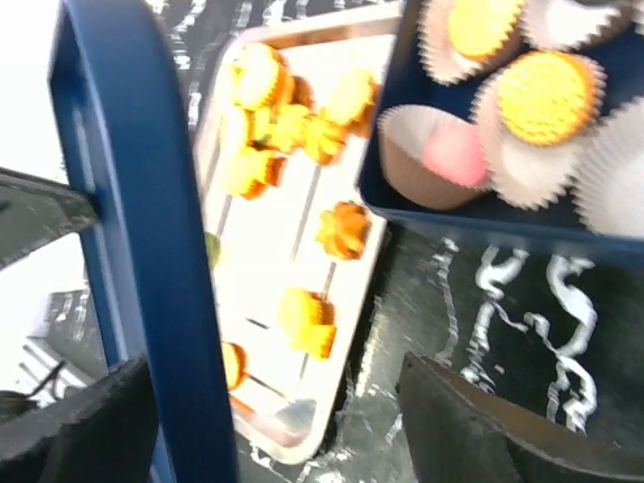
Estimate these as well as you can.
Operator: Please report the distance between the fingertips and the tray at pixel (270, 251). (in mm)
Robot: 294mm.
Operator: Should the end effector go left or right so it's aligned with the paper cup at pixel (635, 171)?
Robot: Right.
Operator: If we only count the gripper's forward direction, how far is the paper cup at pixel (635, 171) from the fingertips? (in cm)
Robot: 12.0cm.
